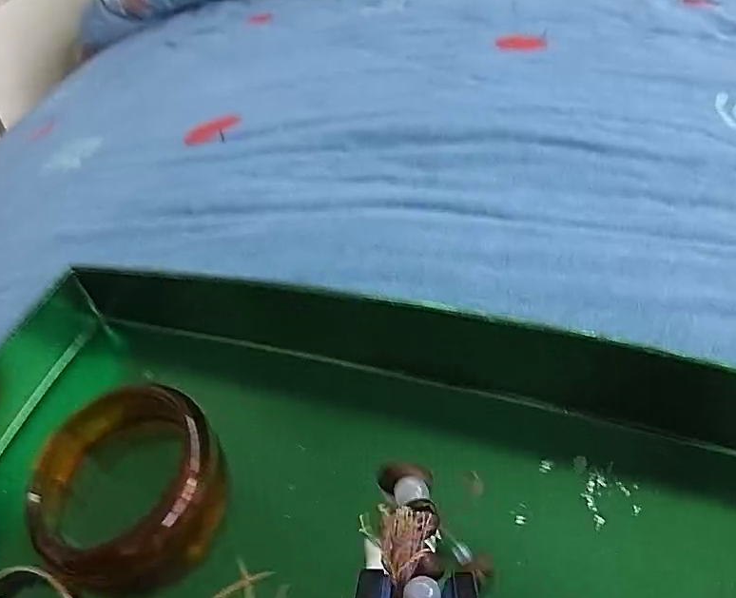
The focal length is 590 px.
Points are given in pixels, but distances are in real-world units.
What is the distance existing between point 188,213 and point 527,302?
201mm

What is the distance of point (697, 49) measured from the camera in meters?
0.41

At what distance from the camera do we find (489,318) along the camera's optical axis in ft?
0.52

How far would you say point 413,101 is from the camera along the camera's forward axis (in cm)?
37.7

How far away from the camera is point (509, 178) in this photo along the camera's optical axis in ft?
0.93

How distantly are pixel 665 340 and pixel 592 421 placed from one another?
51mm

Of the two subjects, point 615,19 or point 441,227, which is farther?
point 615,19

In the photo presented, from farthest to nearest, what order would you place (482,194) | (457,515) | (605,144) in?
(605,144), (482,194), (457,515)

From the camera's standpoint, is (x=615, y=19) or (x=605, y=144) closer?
(x=605, y=144)

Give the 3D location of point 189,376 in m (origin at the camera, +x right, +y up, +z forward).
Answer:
(-0.068, -0.027, 0.216)

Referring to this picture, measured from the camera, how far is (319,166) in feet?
1.08

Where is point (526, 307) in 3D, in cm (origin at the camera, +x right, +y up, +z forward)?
(5.8, -0.2, 21.0)

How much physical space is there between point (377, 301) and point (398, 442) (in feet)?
0.14

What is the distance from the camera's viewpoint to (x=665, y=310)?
7.72 inches

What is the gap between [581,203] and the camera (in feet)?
0.84

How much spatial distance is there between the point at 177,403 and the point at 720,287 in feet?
0.67

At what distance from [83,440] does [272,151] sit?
0.733 feet

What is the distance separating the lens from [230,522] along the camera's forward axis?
0.16 metres

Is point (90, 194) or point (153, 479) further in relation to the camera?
point (90, 194)

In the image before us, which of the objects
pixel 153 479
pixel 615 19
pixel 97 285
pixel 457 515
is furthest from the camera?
pixel 615 19

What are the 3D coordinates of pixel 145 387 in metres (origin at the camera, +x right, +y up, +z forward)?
(-0.079, -0.028, 0.196)

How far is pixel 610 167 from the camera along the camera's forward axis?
27.7 centimetres

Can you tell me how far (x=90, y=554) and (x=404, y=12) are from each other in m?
0.61
